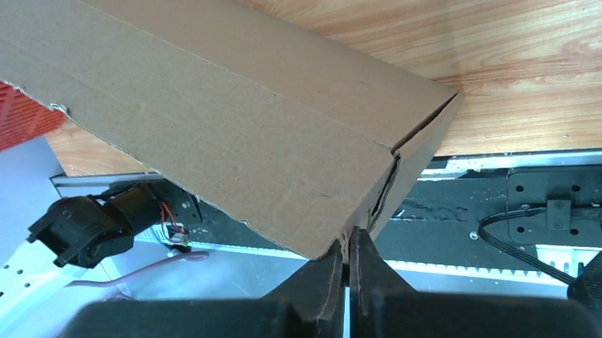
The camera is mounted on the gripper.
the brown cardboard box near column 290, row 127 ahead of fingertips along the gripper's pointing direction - 3.9cm.
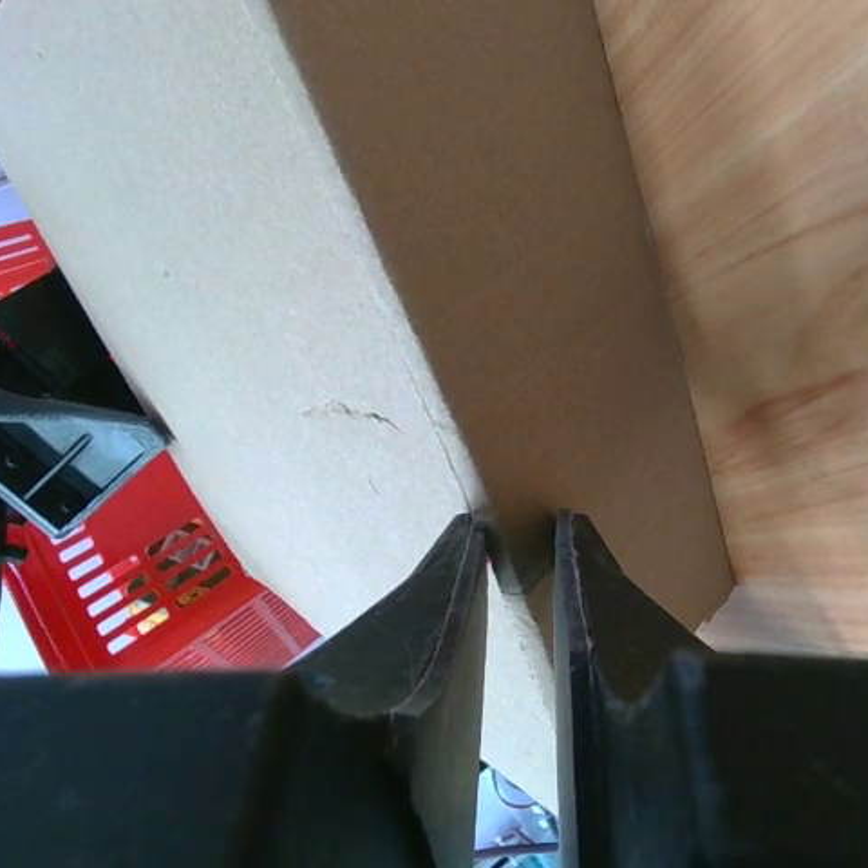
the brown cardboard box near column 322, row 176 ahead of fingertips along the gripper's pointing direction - 1.9cm.
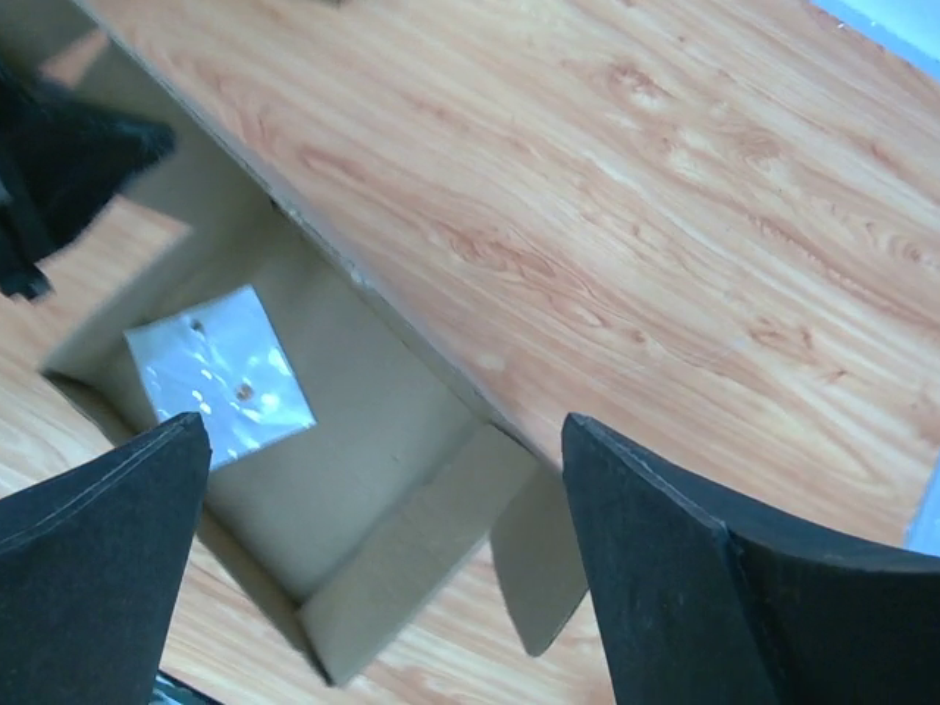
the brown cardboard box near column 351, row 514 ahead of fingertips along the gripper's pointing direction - 11.2cm.
